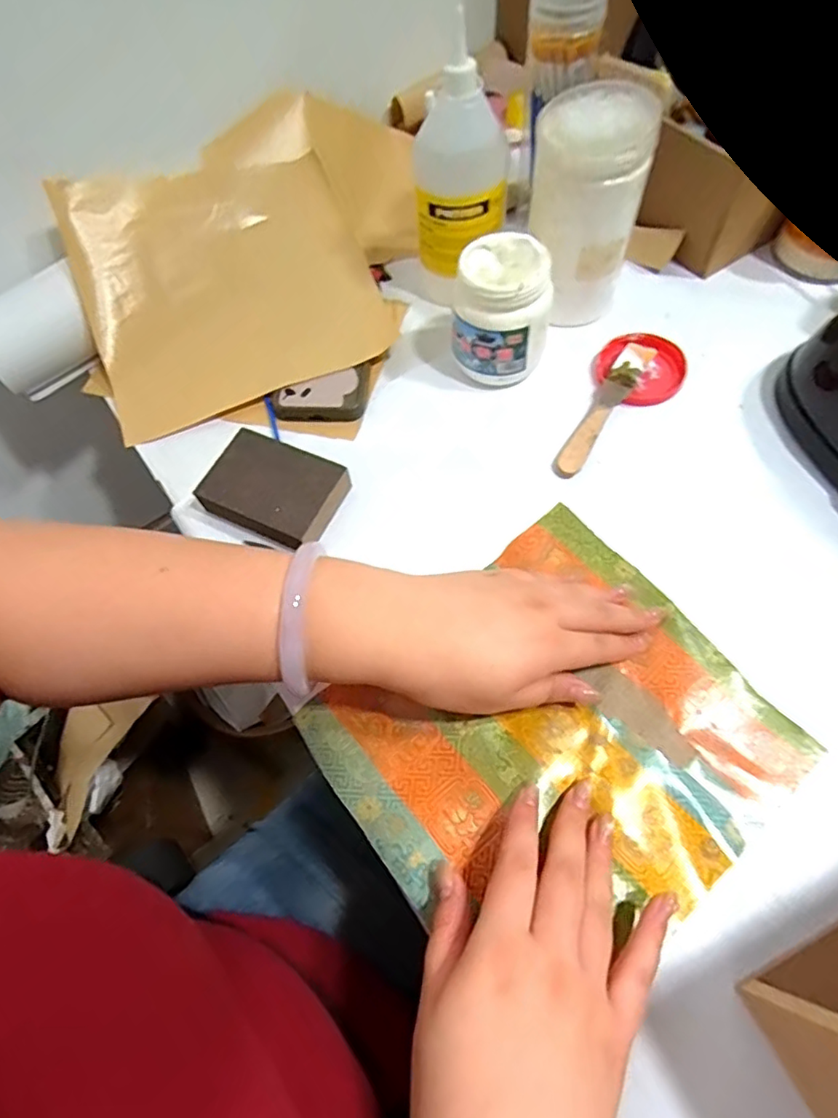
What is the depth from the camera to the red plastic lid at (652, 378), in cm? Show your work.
Edge pixels: (590, 369), (687, 369)
True size across the line of sight ≈ 8.2 cm
Size in pixels = 687 − 590 = 97 px
Focal length ≈ 580 px
Depth = focal length × true size ÷ size in pixels = 580 × 8.2 ÷ 97 = 49.0 cm
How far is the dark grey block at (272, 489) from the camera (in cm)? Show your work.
Edge pixels: (216, 461), (333, 517)
True size across the line of sight ≈ 9.9 cm
Size in pixels = √((333 − 216)² + (517 − 461)²) = 130 px
Depth = focal length × true size ÷ size in pixels = 580 × 9.9 ÷ 130 = 44.2 cm
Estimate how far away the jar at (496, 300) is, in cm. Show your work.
Edge pixels: (511, 231), (491, 388)
True size across the line of sight ≈ 12.7 cm
Size in pixels = √((511 − 491)² + (388 − 231)²) = 158 px
Depth = focal length × true size ÷ size in pixels = 580 × 12.7 ÷ 158 = 46.6 cm
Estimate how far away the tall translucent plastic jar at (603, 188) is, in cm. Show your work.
Edge pixels: (608, 80), (558, 326)
True size across the line of sight ≈ 20.3 cm
Size in pixels = √((608 − 558)² + (326 − 80)²) = 251 px
Depth = focal length × true size ÷ size in pixels = 580 × 20.3 ÷ 251 = 46.9 cm
